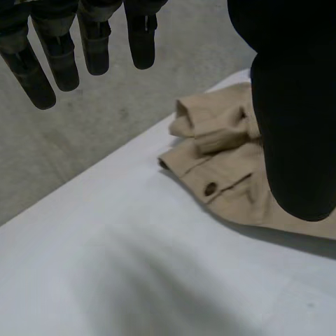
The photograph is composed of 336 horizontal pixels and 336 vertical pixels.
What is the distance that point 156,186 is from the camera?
429 millimetres

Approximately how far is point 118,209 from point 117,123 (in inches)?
13.06

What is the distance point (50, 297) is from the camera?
302 millimetres

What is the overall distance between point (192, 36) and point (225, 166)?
554 mm

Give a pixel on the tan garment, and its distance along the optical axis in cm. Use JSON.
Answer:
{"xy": [220, 144], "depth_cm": 42.1}

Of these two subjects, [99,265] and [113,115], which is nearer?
[99,265]

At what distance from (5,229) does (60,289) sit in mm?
310

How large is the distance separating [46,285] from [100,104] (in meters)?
0.448

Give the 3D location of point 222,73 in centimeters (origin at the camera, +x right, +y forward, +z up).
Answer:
(17.1, 88.4, 29.9)

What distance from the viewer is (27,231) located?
0.485 meters

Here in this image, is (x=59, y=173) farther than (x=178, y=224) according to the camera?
Yes

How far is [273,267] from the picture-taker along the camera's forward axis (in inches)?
9.16

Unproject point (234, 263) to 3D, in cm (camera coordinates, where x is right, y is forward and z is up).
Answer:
(5.9, 25.0, -8.6)

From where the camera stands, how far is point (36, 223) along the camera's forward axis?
1.631 ft

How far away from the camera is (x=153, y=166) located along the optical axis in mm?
504

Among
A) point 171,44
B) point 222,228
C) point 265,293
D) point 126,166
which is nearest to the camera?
point 265,293

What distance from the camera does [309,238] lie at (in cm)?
24.4

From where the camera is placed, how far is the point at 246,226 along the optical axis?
0.285 metres
